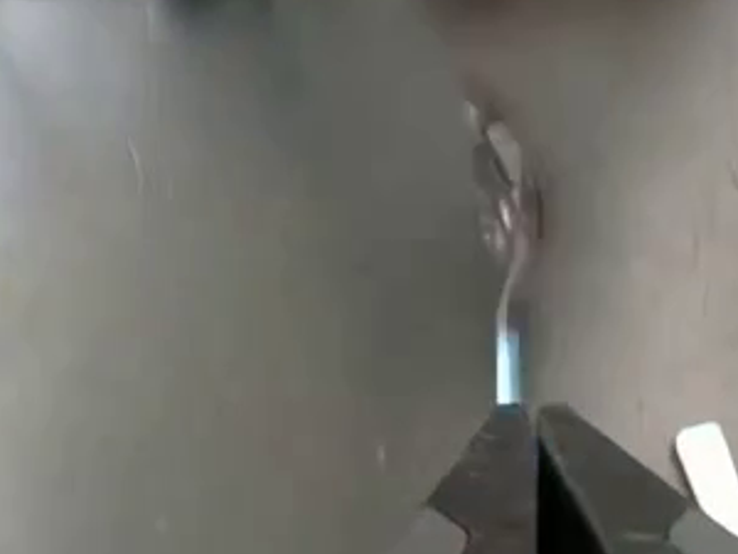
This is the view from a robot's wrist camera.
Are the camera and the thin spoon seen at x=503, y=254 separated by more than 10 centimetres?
yes
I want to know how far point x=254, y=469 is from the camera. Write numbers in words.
twenty-three centimetres
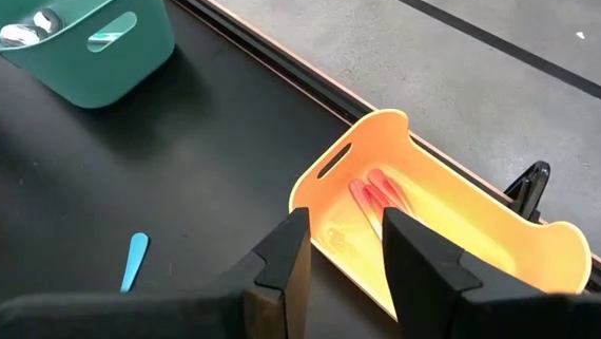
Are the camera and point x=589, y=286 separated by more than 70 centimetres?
no
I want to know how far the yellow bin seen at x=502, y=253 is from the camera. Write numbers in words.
thirty-one centimetres
